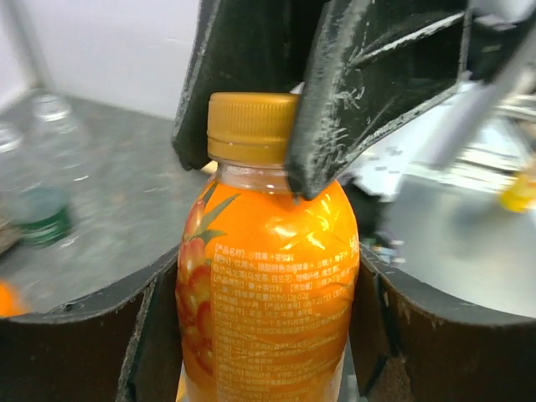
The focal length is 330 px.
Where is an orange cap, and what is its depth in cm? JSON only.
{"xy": [249, 125], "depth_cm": 8.8}
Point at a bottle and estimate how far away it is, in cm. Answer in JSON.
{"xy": [269, 264], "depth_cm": 8.8}
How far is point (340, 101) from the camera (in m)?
0.082
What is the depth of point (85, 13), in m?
0.680
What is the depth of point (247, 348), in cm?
9.3
